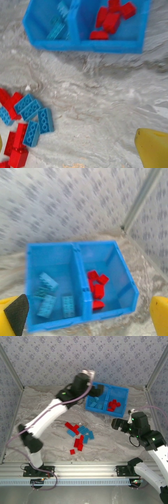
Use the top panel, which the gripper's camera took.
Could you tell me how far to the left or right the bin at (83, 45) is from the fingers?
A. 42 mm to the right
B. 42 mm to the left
A
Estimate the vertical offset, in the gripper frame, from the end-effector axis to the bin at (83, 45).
14 mm up
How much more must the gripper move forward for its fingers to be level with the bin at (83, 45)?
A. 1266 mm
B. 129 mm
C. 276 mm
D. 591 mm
C
